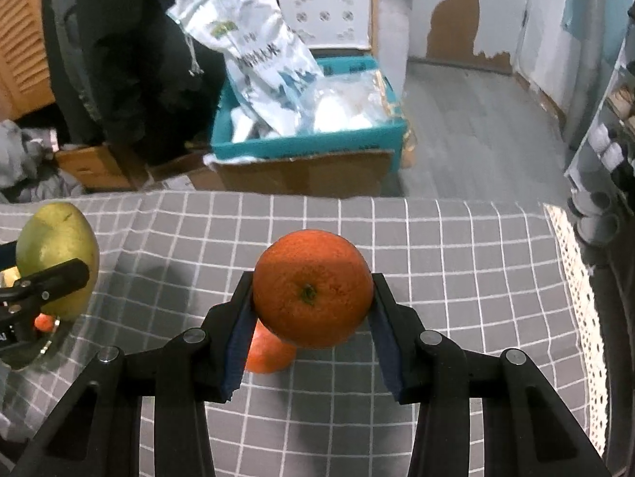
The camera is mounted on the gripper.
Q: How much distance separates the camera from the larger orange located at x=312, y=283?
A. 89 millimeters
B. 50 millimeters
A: A
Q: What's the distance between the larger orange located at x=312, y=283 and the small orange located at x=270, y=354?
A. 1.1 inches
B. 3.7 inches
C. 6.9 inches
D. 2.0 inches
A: C
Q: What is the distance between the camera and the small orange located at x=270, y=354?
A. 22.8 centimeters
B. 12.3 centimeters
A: A
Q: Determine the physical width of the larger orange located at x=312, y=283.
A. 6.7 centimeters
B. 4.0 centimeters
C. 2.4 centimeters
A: B
